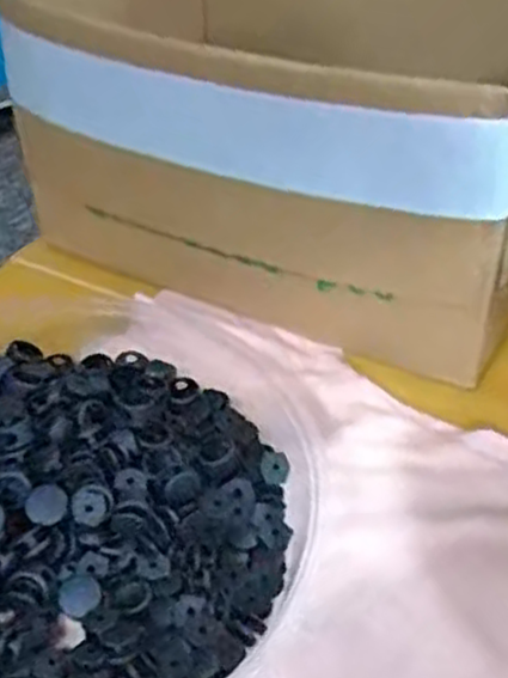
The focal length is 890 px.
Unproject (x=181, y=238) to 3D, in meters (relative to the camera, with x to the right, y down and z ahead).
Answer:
(-0.038, -0.051, 0.461)

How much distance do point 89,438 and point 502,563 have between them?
0.581ft

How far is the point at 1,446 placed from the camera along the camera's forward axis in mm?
359

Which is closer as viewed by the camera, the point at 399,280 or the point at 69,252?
the point at 399,280

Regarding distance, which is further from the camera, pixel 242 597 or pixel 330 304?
pixel 330 304

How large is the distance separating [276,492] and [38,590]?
0.105 metres

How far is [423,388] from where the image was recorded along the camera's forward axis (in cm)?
43.9

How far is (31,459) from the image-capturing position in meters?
0.358

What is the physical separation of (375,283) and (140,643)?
0.190m

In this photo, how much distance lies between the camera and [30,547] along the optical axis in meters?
0.331

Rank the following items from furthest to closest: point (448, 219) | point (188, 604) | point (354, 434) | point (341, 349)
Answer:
1. point (341, 349)
2. point (354, 434)
3. point (448, 219)
4. point (188, 604)

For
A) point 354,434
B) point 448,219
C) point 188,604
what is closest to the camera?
point 188,604

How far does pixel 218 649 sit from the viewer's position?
322mm

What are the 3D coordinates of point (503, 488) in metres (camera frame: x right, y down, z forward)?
(0.107, 0.064, 0.380)

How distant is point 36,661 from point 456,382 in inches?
9.14

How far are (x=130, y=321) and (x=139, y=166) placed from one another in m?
0.081

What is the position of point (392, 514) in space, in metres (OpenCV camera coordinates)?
(0.059, 0.075, 0.376)

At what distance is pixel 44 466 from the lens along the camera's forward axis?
354 millimetres

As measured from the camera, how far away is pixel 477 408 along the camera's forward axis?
0.427 m

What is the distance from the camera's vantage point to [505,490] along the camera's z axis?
380 mm

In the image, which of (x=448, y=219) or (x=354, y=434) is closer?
(x=448, y=219)

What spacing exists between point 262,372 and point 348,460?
0.069 meters

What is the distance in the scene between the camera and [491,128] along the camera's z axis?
339 mm
